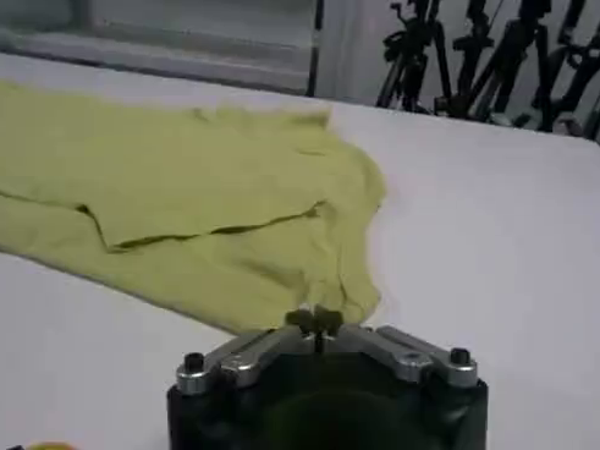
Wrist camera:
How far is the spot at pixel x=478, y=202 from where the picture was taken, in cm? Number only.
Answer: 37.7
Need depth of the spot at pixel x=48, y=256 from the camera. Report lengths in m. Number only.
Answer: 0.255
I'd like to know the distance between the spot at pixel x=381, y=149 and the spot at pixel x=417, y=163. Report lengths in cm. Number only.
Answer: 4.7
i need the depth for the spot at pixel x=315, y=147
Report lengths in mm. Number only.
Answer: 448
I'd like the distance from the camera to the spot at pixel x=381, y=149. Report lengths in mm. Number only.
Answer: 471
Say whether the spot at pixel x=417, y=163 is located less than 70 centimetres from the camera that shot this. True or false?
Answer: true
